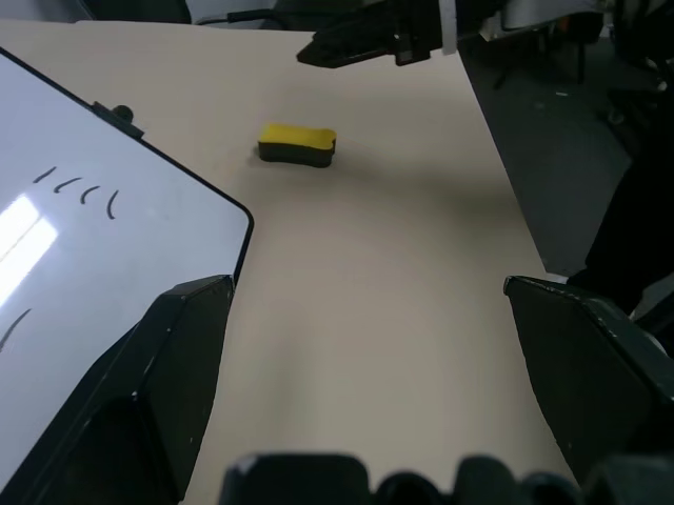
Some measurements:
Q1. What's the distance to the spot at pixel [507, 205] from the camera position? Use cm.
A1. 34.9cm

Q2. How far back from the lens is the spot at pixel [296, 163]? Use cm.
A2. 37.7cm

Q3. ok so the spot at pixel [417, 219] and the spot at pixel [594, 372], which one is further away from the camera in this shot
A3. The spot at pixel [417, 219]

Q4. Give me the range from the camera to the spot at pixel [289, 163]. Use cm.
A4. 37.9cm

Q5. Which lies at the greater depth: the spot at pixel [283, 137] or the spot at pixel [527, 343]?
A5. The spot at pixel [283, 137]

